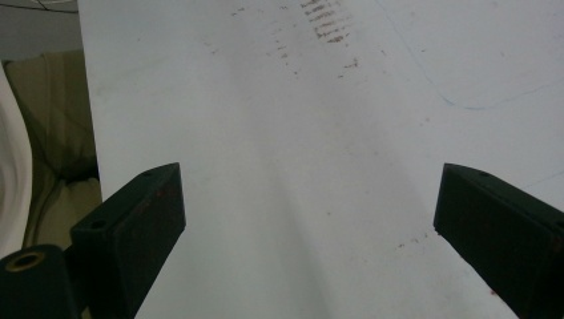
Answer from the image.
What's the 3D distance the scuffed white sheet seen at (299, 133) to the spot at pixel (460, 28) in inches? Leave out the unit. -> 7.9
